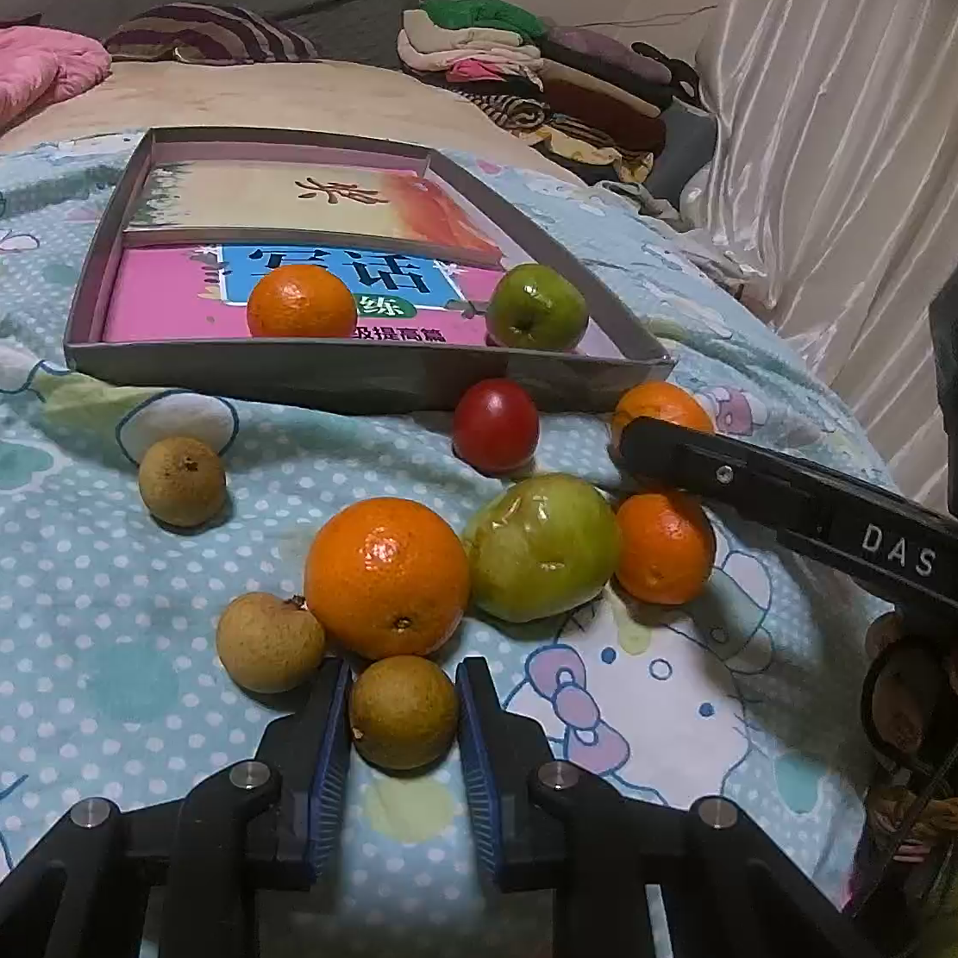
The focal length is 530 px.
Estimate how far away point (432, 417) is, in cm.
16.8
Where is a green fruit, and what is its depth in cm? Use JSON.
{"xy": [542, 548], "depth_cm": 12.7}
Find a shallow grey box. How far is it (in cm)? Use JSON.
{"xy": [327, 374], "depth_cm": 14.6}
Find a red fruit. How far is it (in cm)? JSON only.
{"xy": [497, 426], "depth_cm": 15.7}
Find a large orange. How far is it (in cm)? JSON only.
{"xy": [387, 577], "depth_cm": 11.1}
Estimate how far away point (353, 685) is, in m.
0.112
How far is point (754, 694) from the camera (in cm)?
14.8
